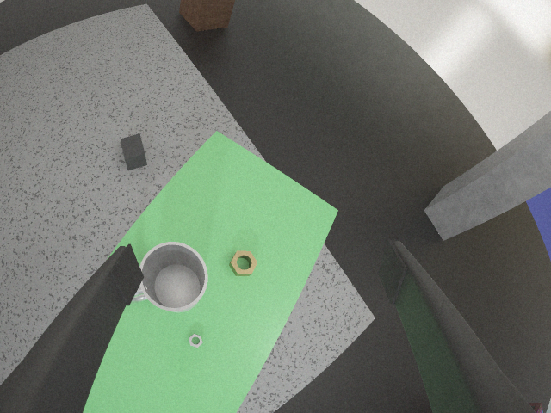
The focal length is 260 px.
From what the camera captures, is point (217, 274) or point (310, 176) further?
point (310, 176)

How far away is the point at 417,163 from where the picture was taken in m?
1.922

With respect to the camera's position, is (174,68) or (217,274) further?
(174,68)

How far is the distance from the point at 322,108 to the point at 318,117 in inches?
4.34

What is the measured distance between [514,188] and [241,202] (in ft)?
5.323

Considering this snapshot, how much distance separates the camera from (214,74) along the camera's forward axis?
1.597 meters

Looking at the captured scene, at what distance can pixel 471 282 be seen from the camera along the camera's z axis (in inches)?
63.96

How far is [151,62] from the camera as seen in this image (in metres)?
0.457

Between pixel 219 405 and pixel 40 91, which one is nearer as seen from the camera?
pixel 219 405

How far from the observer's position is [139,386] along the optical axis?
24.3cm

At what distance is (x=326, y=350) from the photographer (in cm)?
34.1

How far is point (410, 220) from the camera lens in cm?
162.4

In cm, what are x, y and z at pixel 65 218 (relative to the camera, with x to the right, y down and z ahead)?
(-30.2, 1.7, 29.3)

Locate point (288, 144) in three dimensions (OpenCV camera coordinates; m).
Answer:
(0.080, -0.373, 1.534)

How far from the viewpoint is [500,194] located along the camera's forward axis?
46.49 inches

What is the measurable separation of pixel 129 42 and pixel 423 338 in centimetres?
70.1

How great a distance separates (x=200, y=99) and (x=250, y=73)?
4.803ft
